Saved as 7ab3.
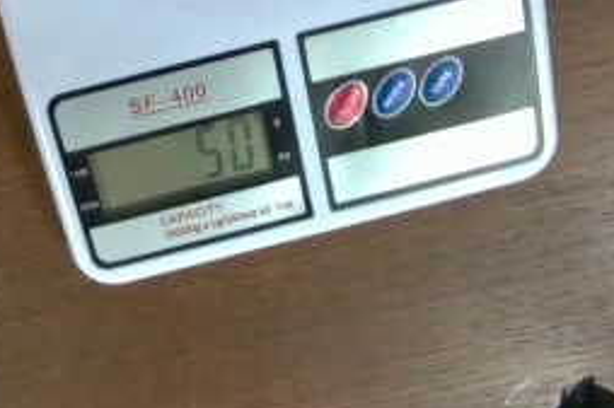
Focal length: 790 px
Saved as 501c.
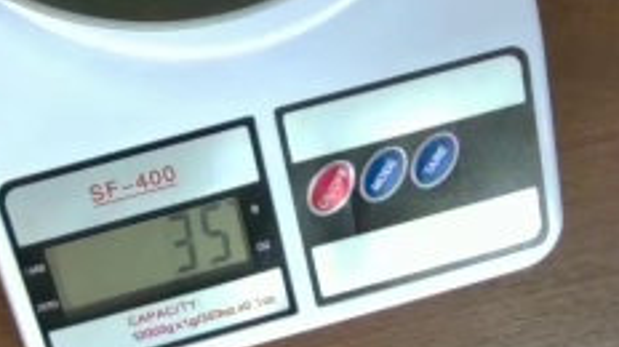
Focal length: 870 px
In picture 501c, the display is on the left.
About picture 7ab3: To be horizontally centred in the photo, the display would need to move right.
